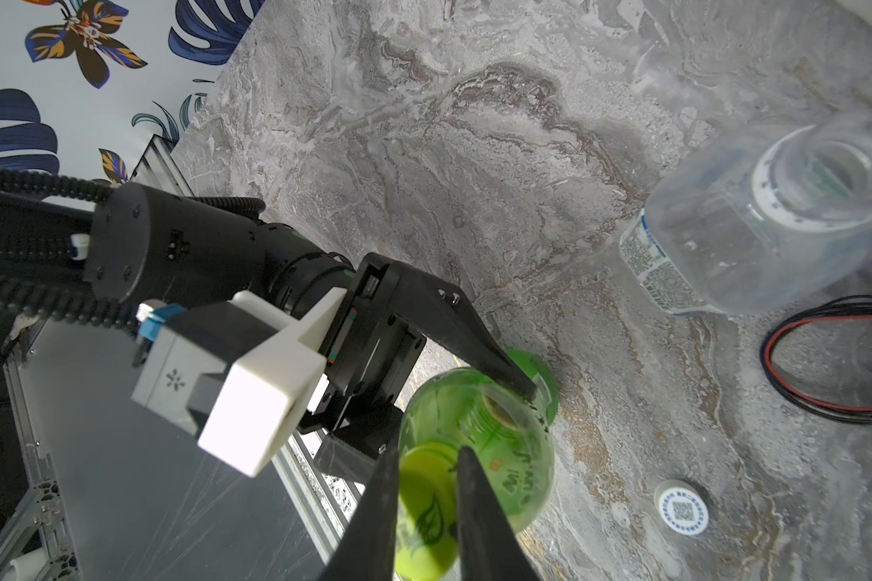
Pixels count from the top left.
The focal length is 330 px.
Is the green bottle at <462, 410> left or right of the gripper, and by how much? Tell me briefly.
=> Measured left/right from the fingertips, the green bottle at <462, 410> sits 1.2cm to the right.
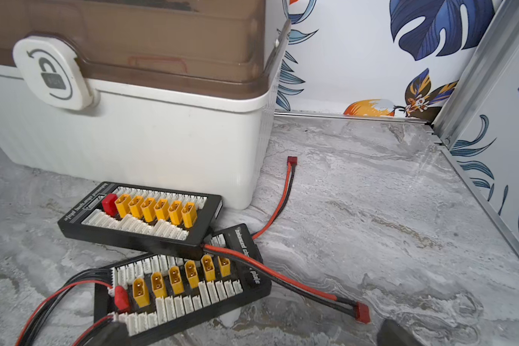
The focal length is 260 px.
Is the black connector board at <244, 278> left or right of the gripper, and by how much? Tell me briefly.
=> Measured left/right from the fingertips, the black connector board at <244, 278> sits 1.0cm to the left.
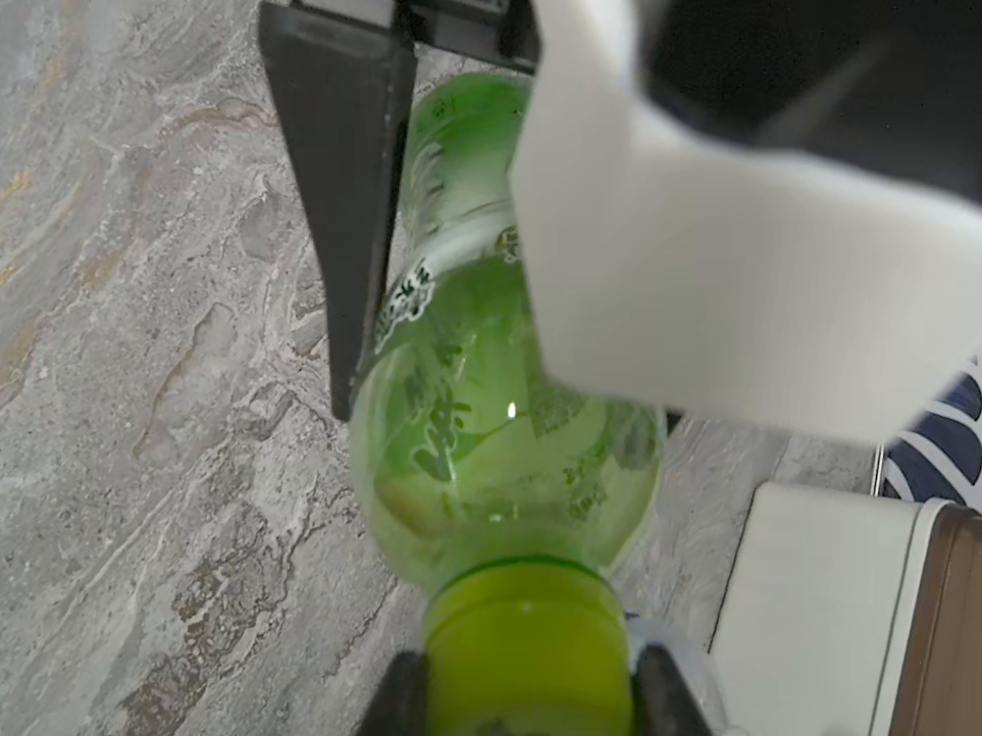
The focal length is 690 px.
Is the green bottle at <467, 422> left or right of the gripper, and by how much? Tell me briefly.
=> Measured left/right from the fingertips, the green bottle at <467, 422> sits 1.1cm to the left.
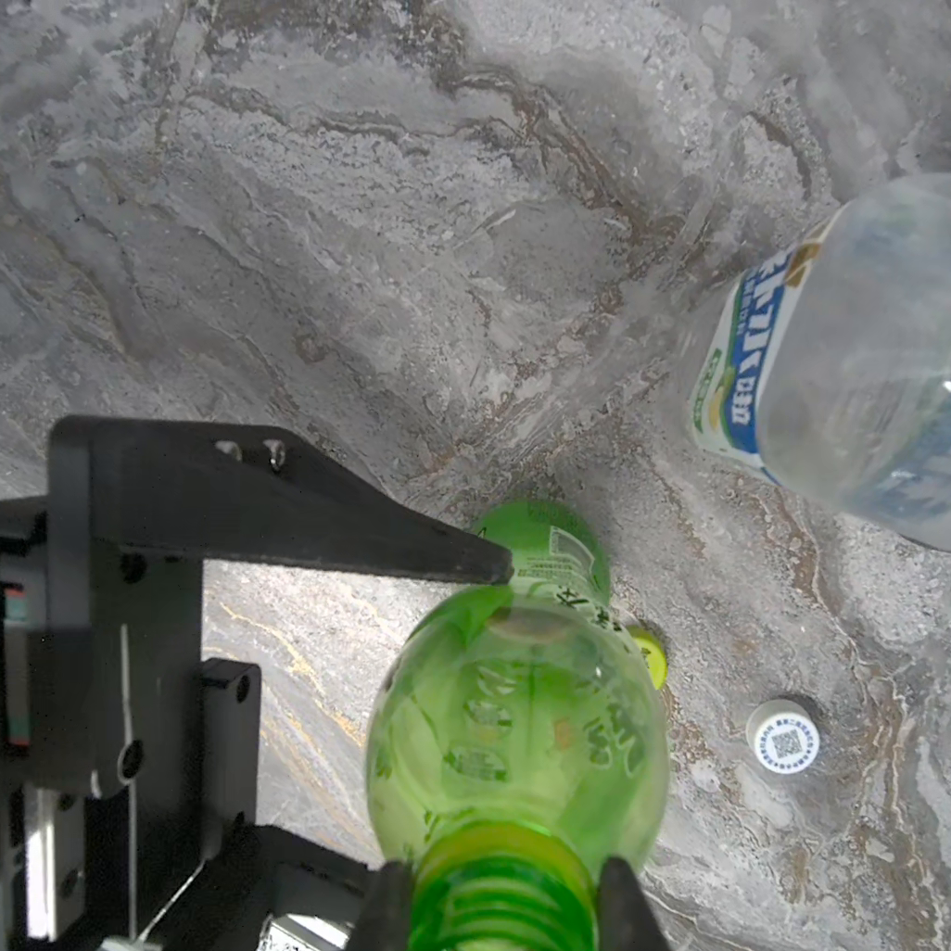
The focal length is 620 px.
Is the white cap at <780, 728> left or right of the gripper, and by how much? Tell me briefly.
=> Measured left/right from the fingertips, the white cap at <780, 728> sits 12.4cm to the right.
